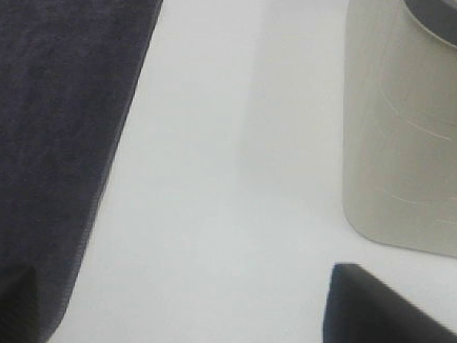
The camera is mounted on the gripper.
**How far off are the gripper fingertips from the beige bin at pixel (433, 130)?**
23.5 cm.

